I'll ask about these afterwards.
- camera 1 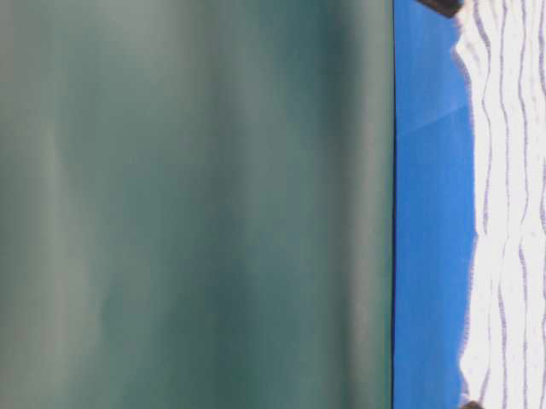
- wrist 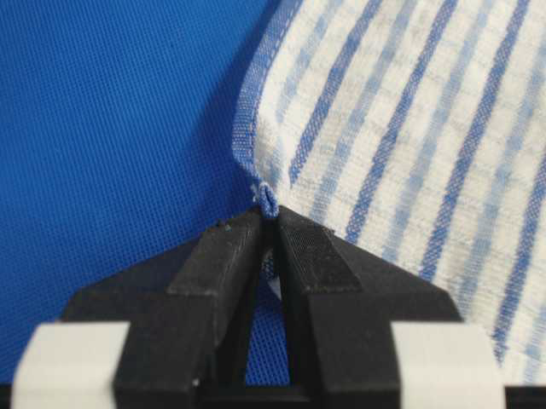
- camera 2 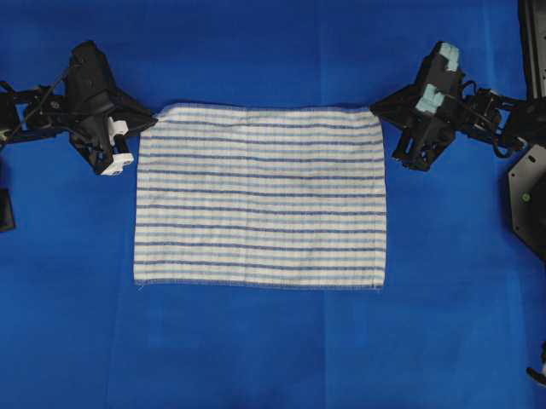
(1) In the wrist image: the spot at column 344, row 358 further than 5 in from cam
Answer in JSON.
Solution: {"result": false}
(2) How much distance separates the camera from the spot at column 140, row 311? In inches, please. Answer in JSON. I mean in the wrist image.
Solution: {"result_in": 3.5}
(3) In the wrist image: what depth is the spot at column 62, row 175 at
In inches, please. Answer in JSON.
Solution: {"result_in": 7.1}
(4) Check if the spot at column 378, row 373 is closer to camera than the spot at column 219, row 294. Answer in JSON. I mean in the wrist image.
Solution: {"result": true}
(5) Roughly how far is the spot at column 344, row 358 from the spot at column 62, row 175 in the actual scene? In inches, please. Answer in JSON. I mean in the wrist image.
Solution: {"result_in": 5.3}
